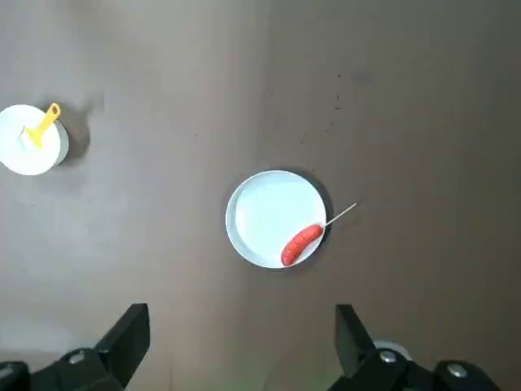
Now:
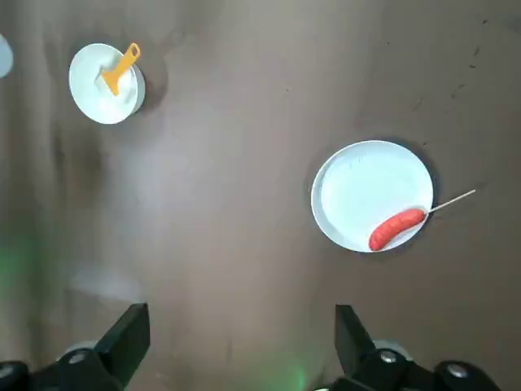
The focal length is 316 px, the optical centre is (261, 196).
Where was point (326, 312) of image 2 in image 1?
[255, 331]
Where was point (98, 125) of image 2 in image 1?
[23, 178]
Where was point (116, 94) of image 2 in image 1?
[39, 147]
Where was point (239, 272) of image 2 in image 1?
[170, 304]
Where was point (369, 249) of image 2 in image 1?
[282, 265]
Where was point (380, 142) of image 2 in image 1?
[278, 172]
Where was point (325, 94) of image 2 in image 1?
[227, 136]
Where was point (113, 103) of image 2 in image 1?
[37, 155]
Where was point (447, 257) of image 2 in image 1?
[348, 264]
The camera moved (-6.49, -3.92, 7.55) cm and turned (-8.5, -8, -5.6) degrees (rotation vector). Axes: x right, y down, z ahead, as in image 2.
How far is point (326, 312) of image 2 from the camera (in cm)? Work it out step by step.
Same point in image 1: (255, 331)
Lens distortion: small
With the camera's turn undone = (255, 331) rotated by (8.5, 8, 5.6) degrees = (288, 280)
Parallax in x = 288 - 326 = -38 px
Pixels from centre = 288 - 261 = 27 px
Depth = (focal length * move right - pixels from centre * move ahead) / parallax = (316 * (-6.49) - 27 * 7.55) / (-38) = (-2050.84 - 203.85) / (-38) = -2254.69 / (-38) = 59.3 cm
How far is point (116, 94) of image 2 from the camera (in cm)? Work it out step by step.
Same point in image 1: (39, 147)
Lens distortion: small
With the camera's turn undone = (39, 147) rotated by (8.5, 8, 5.6) degrees = (100, 85)
Parallax in x = 100 - 116 = -16 px
Pixels from centre = 100 - 261 = -161 px
Depth = (focal length * move right - pixels from centre * move ahead) / parallax = (316 * (-6.49) - (-161) * 7.55) / (-16) = (-2050.84 - (-1215.55)) / (-16) = -835.29 / (-16) = 52.2 cm
